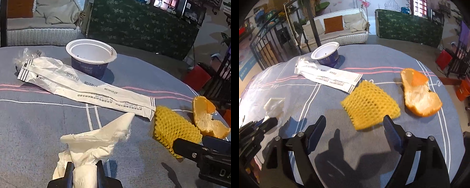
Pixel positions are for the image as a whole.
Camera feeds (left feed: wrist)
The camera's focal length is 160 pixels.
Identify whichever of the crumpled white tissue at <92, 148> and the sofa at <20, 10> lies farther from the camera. the sofa
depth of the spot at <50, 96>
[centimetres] 23.9 centimeters
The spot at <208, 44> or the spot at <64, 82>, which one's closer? the spot at <64, 82>
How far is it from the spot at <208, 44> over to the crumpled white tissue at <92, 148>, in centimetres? 298.8 centimeters
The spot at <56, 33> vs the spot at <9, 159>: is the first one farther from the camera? yes
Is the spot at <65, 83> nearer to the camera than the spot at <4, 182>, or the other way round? the spot at <4, 182>
